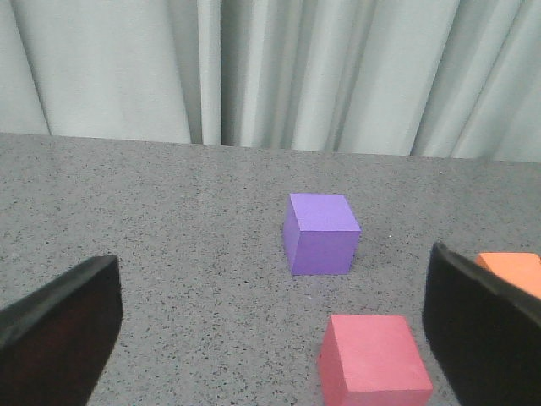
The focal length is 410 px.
Comparing the spot at <234, 167> and the spot at <377, 302>, the more distant object is the spot at <234, 167>.
The spot at <97, 340> appears at a camera distance of 84 millimetres.
By my estimate, the spot at <243, 226> is 479 millimetres from the camera.
